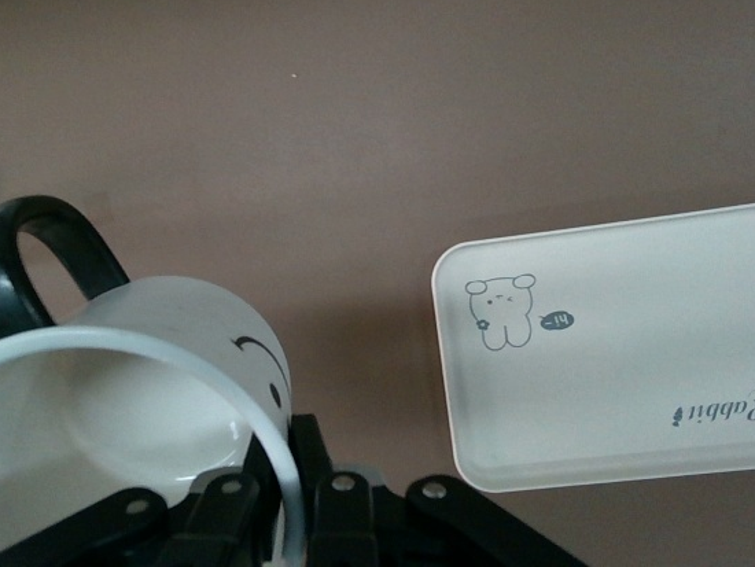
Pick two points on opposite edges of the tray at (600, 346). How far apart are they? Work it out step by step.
Real size ~ 21.9 cm
Opposite edges: (594, 227), (618, 480)
Size in the image = sqrt((618 - 594)**2 + (480 - 227)**2) = 254 px
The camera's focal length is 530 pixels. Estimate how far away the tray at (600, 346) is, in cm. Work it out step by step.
Depth = focal length * real size / size in the image = 530 * 21.9 / 254 = 45.7 cm
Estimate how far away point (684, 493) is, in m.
0.451
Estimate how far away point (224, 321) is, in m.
0.161
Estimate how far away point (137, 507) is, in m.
0.108
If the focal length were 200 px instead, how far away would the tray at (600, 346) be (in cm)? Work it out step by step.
Depth = focal length * real size / size in the image = 200 * 21.9 / 254 = 17.2 cm
